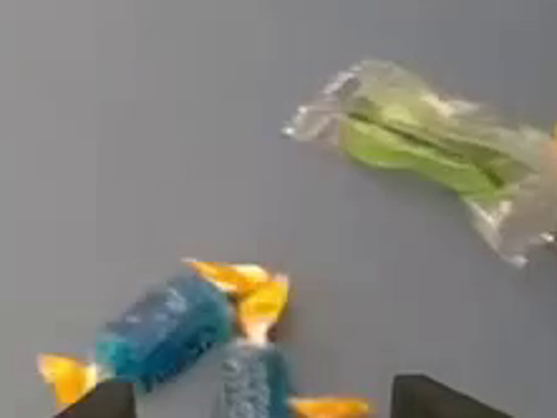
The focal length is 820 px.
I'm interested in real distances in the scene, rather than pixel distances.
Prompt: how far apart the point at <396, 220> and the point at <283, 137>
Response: That's roughly 4.0 centimeters.

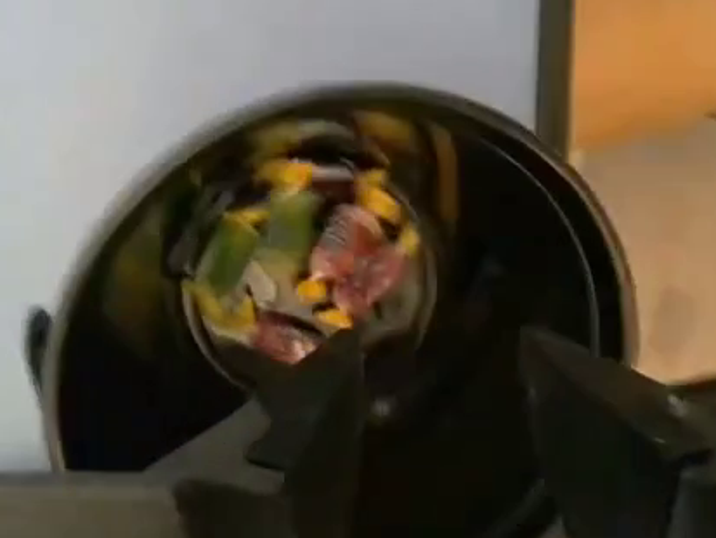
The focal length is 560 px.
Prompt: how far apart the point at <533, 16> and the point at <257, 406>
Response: That's roughly 22.9 centimeters.

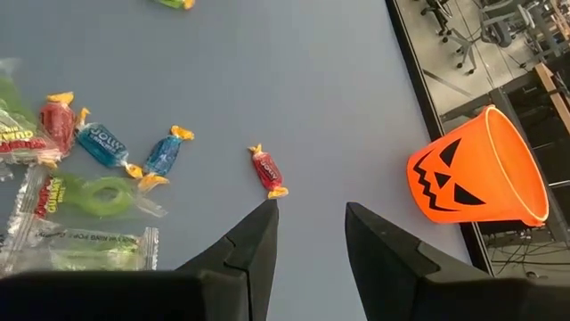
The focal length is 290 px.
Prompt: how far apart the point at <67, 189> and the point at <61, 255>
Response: That's roughly 3.7 centimeters.

